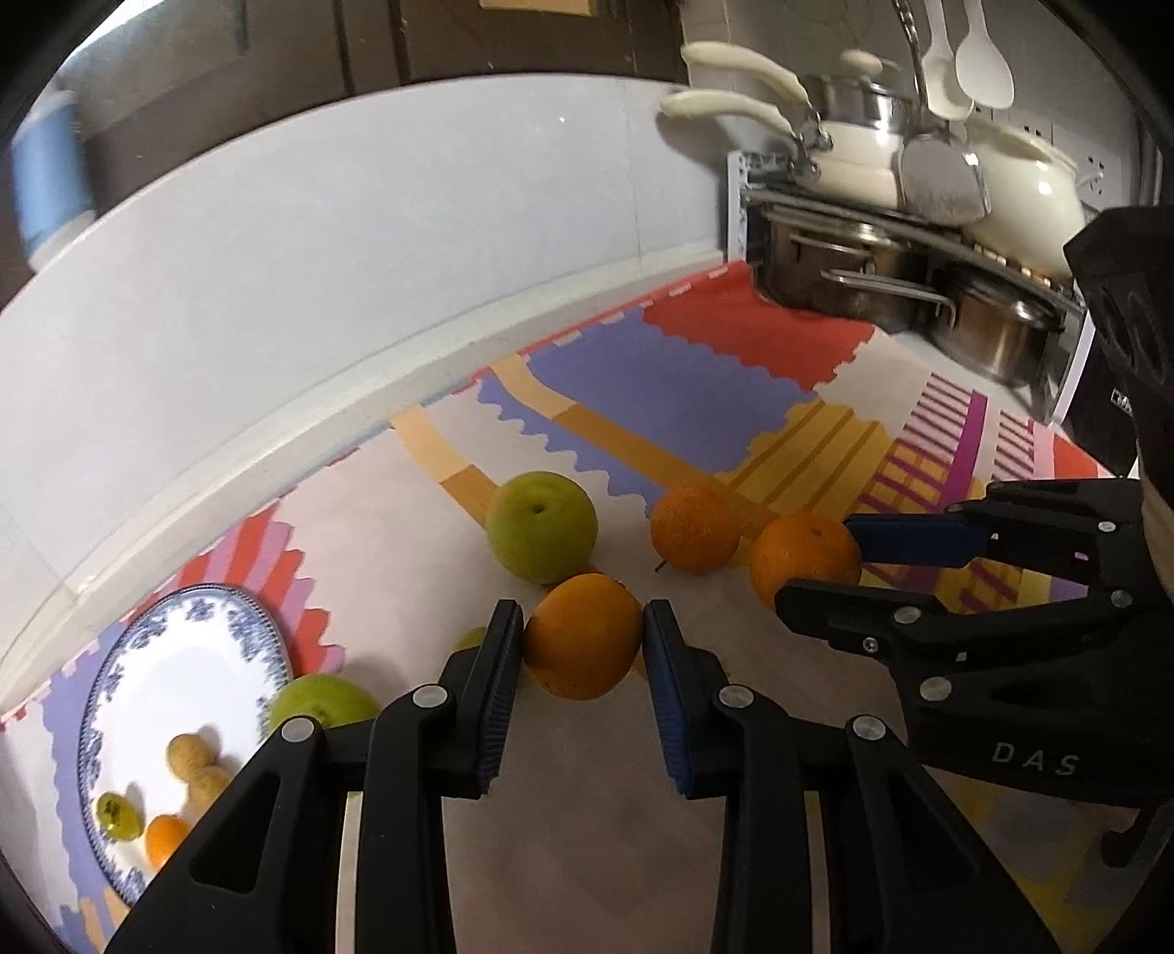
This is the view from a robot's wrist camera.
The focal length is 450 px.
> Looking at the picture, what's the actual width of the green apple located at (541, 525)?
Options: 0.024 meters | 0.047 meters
0.047 meters
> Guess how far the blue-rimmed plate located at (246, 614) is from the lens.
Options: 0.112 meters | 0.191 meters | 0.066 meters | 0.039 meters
0.191 meters
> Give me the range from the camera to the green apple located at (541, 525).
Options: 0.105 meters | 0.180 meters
0.180 meters
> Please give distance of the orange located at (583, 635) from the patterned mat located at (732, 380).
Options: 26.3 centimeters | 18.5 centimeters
26.3 centimeters
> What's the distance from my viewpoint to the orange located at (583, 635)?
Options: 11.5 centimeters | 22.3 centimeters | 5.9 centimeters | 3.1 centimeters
11.5 centimeters
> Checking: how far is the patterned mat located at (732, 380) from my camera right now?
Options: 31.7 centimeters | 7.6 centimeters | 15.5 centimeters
31.7 centimeters
